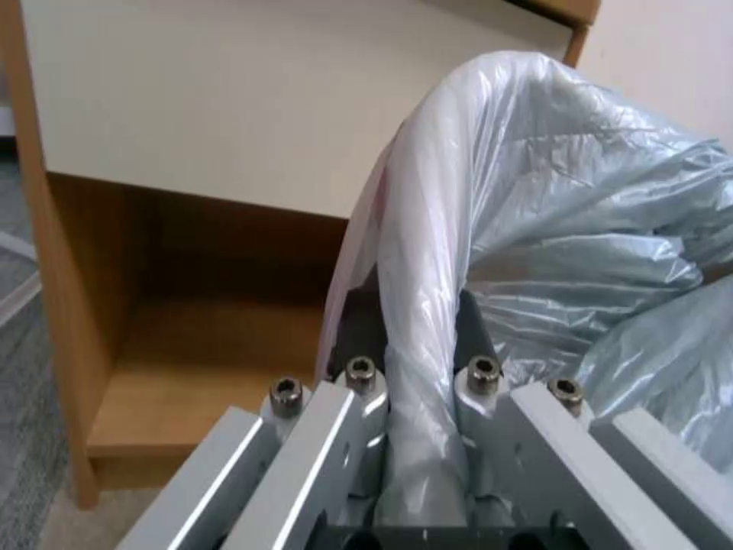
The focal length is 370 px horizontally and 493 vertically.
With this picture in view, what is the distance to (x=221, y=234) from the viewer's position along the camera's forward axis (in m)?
0.605

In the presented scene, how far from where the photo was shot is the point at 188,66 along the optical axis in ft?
0.786

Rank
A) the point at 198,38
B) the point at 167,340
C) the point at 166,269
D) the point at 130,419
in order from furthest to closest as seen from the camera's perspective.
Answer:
the point at 166,269, the point at 167,340, the point at 130,419, the point at 198,38

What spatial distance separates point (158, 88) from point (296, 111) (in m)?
0.090

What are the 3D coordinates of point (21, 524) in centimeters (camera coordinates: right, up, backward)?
(-34.2, -18.6, -36.5)

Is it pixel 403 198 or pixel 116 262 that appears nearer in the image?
pixel 403 198

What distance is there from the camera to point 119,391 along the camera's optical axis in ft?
1.317

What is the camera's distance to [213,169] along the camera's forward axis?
26.9 cm

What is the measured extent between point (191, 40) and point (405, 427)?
0.762 feet

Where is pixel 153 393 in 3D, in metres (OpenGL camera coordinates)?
(-0.237, -0.099, -0.411)

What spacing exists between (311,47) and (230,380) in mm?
320

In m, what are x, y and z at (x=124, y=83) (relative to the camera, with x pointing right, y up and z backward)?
(-0.155, 0.092, -0.236)

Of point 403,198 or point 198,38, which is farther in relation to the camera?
point 198,38

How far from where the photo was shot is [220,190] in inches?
10.89

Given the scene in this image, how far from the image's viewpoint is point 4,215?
2.236 ft

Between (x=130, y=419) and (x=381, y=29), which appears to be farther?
(x=130, y=419)

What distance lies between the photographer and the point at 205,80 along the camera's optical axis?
245mm

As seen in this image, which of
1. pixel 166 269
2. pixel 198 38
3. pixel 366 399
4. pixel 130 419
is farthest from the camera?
pixel 166 269

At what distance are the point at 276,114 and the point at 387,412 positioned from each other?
0.696 ft

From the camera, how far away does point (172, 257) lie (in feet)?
1.915

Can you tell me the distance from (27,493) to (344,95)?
447mm

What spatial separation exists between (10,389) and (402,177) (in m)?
0.579

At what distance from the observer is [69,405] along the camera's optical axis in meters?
0.331
